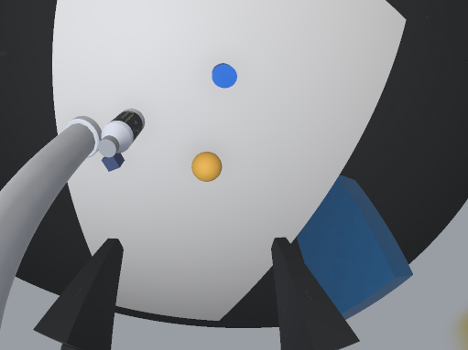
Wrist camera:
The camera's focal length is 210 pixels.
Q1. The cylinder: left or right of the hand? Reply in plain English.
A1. right

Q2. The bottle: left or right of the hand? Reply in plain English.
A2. left

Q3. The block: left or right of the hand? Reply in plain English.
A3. left

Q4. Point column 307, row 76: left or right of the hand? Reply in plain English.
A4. right

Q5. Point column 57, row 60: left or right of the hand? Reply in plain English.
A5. left

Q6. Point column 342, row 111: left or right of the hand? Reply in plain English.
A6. right

